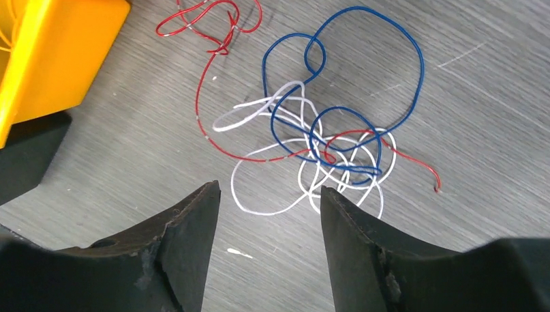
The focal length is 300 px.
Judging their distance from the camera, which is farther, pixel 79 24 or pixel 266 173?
pixel 266 173

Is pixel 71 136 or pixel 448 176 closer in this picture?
pixel 448 176

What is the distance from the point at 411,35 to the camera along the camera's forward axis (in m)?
0.19

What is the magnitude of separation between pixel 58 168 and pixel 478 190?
37.5 centimetres

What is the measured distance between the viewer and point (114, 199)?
0.29 m

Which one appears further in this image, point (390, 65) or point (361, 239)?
point (390, 65)

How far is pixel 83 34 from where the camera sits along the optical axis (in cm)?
18.4

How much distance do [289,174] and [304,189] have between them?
0.02m

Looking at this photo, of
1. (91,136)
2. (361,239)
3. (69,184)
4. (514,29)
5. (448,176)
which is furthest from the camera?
(69,184)

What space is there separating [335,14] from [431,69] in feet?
0.24

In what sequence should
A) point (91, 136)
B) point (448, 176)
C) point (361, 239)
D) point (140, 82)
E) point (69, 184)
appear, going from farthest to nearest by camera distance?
point (69, 184)
point (91, 136)
point (140, 82)
point (448, 176)
point (361, 239)

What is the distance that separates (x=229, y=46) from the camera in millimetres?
212

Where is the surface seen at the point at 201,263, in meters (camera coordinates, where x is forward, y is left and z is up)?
(0.114, 0.029, -0.042)

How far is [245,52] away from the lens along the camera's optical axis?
0.21 m

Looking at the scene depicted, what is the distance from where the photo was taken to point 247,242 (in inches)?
10.97

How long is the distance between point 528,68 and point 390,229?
16.9 cm

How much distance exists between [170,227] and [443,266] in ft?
0.23

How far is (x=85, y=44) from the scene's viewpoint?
0.19m

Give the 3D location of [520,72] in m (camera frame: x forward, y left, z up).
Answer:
(0.182, -0.153, 0.052)

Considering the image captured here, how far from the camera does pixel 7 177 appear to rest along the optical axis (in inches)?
8.98

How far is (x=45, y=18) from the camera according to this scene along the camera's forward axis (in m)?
0.15

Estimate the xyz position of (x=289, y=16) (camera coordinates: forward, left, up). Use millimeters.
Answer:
(196, -10, 93)

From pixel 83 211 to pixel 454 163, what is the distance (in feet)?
1.15
